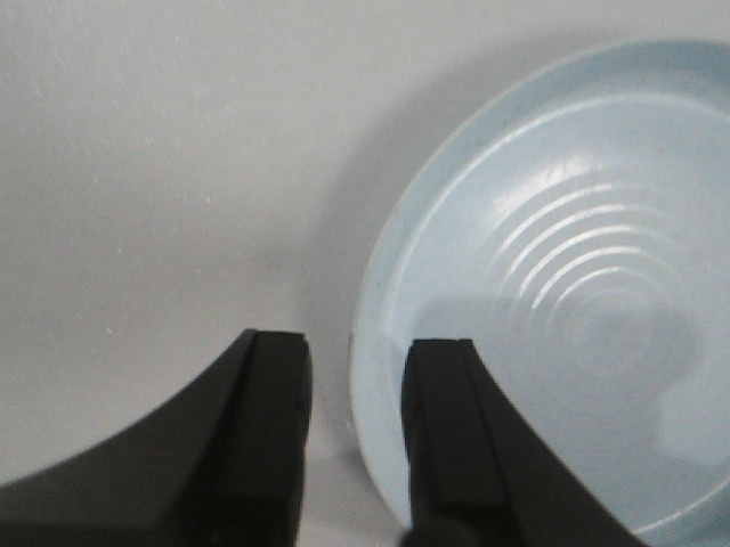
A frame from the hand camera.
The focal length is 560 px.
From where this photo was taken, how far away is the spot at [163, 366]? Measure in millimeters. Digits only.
179
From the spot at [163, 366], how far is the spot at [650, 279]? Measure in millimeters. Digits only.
163
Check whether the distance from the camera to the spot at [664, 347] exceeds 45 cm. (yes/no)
No
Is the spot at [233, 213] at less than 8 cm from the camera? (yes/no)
No
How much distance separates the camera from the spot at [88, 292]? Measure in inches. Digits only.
6.8
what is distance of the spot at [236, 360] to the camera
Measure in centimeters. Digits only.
10.0
